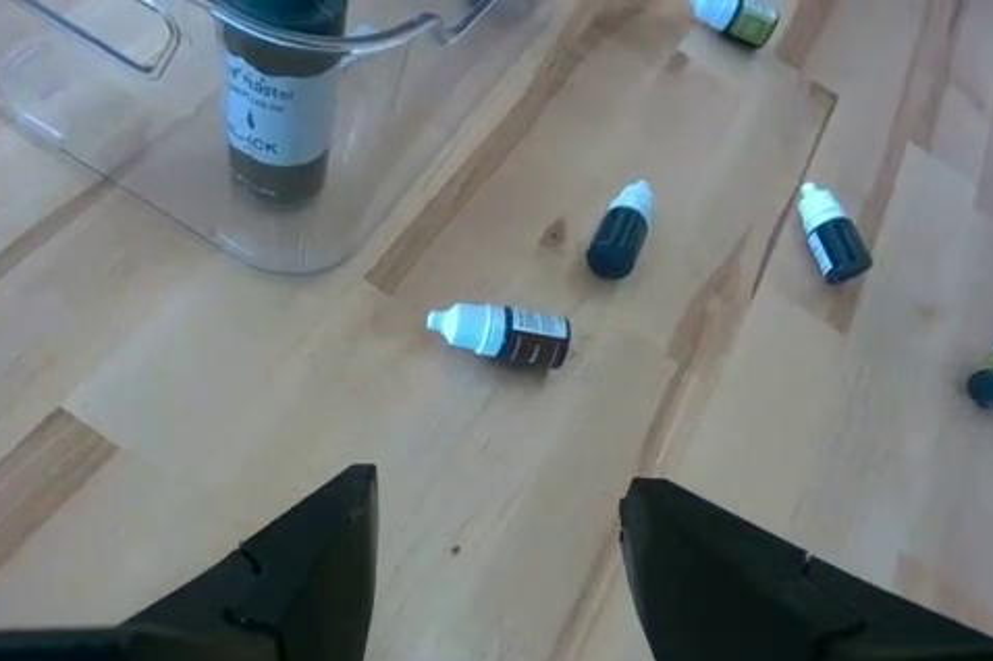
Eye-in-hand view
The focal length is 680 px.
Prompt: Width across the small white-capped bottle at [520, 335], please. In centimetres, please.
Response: 1.7

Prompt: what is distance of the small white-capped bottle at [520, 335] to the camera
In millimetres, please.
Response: 228

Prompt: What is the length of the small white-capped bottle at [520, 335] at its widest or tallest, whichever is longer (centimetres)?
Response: 4.8

